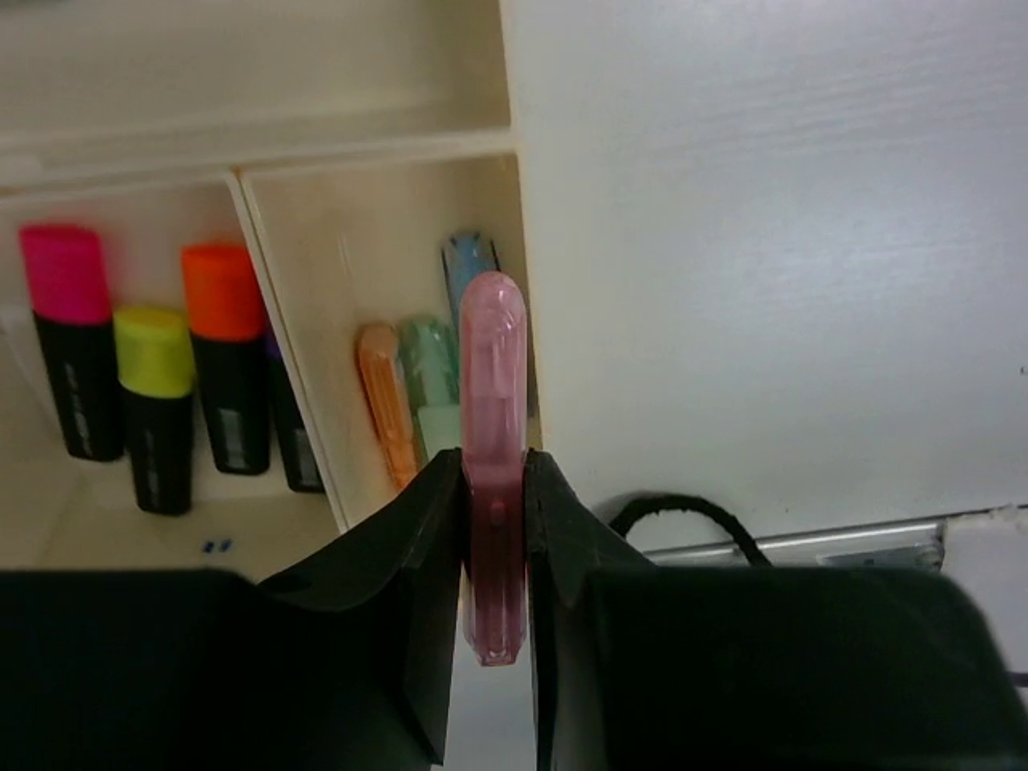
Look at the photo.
Prompt: Let me know the depth of the pink stub @ (66, 273). Answer in cm. Round it. Tell me briefly.
Response: Looks like 23cm.

Prompt: Roughly how long would you say the pink stub @ (66, 273) is (cm)? Round it. Answer in a sentence.
Response: My estimate is 4cm.

